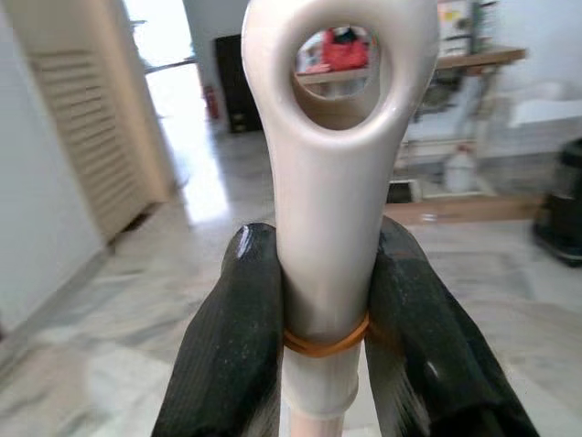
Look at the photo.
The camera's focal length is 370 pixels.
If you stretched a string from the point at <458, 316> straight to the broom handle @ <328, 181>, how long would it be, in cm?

about 3 cm

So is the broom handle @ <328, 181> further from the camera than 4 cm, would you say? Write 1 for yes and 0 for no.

1

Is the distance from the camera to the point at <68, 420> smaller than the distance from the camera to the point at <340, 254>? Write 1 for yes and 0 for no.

0

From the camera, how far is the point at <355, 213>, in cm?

about 7 cm

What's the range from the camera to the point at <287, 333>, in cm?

about 8 cm

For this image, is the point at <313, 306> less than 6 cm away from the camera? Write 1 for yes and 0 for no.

0

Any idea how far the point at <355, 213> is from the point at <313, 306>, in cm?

about 2 cm

